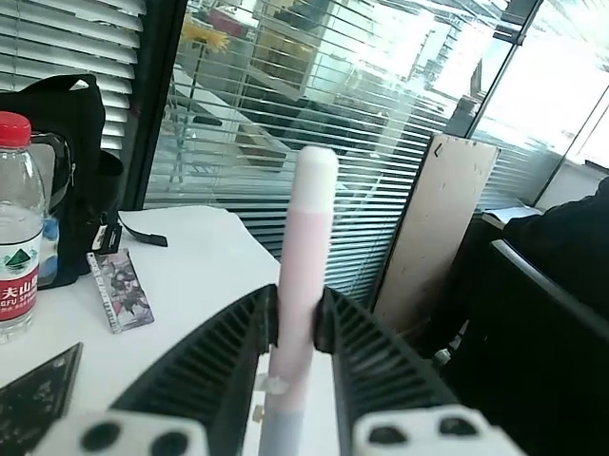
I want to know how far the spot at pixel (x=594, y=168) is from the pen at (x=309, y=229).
I get 77.3 inches.
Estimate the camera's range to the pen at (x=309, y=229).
4.5 inches or so.
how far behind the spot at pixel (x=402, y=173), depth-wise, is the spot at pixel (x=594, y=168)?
Approximately 18.6 inches.
